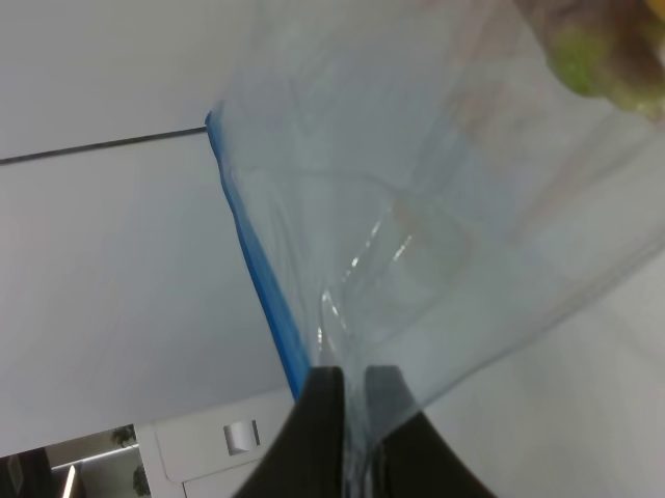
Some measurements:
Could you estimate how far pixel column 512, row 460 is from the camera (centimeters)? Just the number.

38.5

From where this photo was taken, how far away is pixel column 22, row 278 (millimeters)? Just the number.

692

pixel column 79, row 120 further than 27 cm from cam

yes

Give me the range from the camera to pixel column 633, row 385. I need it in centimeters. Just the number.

26.7

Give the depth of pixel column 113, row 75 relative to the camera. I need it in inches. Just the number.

24.1

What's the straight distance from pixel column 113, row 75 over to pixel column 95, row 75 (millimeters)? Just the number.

17

